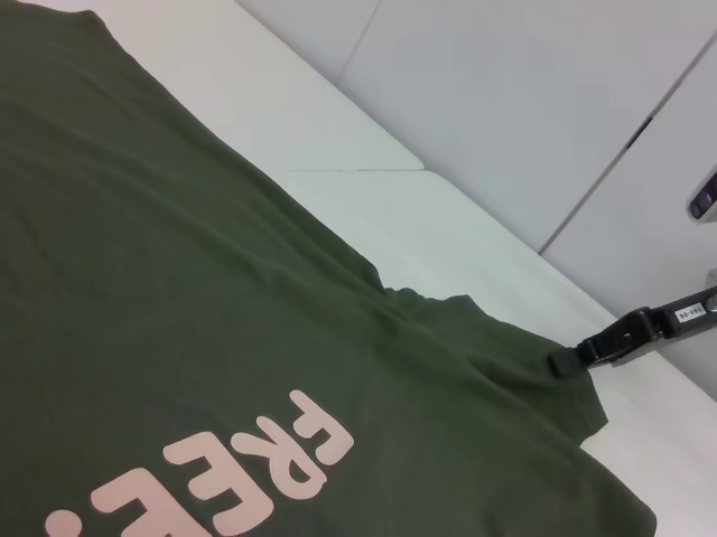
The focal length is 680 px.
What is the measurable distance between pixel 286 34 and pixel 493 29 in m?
0.324

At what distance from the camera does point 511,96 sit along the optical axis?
0.831 meters

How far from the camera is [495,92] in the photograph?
84.1cm

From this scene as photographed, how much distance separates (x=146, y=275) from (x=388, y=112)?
59.9 cm

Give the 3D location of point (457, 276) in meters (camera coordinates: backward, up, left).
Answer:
(-0.657, -0.004, -0.103)

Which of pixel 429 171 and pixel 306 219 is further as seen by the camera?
pixel 429 171

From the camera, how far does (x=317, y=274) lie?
507 millimetres

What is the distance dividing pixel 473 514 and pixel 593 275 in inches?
19.77

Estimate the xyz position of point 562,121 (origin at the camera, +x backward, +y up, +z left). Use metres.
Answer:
(-0.802, 0.178, -0.247)

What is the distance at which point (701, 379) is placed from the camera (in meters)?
0.771

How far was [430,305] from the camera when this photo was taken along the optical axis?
55.8cm

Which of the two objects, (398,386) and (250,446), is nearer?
(250,446)

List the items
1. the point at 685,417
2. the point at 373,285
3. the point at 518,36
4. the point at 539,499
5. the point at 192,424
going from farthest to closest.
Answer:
the point at 518,36, the point at 685,417, the point at 373,285, the point at 539,499, the point at 192,424

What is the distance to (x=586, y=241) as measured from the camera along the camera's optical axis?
2.677 feet

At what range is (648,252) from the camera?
0.778 metres

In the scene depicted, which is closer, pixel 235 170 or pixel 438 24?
pixel 235 170

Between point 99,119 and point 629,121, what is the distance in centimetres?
55.4

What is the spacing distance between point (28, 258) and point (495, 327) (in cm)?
36.5

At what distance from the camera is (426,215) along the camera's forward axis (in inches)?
29.52

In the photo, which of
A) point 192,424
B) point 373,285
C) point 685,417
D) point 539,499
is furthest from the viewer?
point 685,417

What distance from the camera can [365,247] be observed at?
0.601 meters

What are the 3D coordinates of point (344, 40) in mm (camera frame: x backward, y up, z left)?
(-948, 322, 9)

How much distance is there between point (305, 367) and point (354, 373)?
0.037 m
